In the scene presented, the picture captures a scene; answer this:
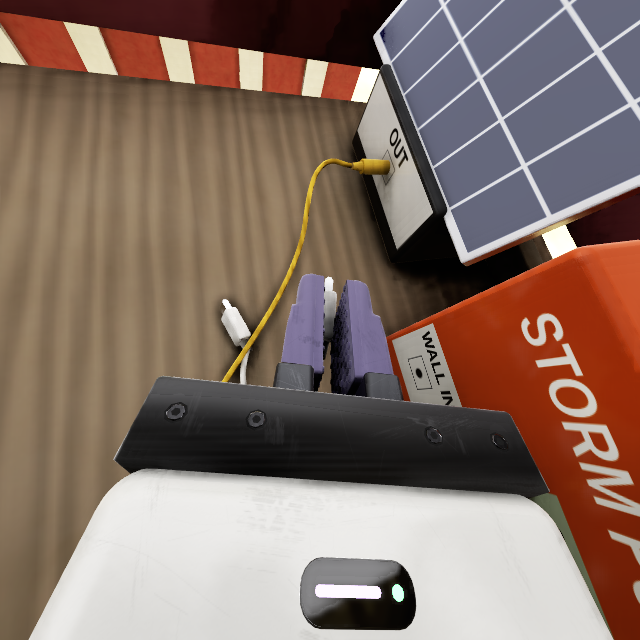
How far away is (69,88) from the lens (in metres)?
0.24

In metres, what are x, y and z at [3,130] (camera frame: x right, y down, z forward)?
(-0.260, -0.156, 0.214)

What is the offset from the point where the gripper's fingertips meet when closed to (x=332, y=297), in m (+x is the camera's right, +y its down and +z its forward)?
(0.003, -0.006, 0.006)

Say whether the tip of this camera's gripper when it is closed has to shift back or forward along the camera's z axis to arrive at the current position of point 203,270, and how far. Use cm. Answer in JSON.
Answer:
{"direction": "forward", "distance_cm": 9.0}

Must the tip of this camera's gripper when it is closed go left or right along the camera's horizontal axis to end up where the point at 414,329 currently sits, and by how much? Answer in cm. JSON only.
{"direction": "right", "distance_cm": 6.5}

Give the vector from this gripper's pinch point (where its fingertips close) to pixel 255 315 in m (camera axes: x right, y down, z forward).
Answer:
(-0.059, 0.003, 0.090)

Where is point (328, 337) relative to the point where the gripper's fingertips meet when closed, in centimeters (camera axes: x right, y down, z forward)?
(0.0, 1.5, 0.0)

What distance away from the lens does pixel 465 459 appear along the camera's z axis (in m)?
0.06

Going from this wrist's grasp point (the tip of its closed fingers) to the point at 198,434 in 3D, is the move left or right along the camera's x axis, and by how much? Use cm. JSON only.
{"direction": "left", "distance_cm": 3.0}

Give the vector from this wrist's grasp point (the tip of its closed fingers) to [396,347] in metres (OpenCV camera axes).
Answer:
(0.060, 0.029, 0.085)

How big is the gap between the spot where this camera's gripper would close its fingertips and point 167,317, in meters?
0.14

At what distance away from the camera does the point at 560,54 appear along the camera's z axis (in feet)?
0.51

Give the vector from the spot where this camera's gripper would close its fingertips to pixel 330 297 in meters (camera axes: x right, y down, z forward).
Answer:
(0.002, -0.006, 0.006)

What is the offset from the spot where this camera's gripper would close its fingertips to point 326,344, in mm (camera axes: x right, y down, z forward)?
(-1, 19, 4)

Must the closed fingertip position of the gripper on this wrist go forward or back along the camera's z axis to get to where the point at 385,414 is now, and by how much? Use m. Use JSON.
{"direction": "back", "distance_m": 0.065}

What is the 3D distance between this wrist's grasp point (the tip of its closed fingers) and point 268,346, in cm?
10.1

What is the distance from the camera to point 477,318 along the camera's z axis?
13.9cm

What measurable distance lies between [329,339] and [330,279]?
0.03 m
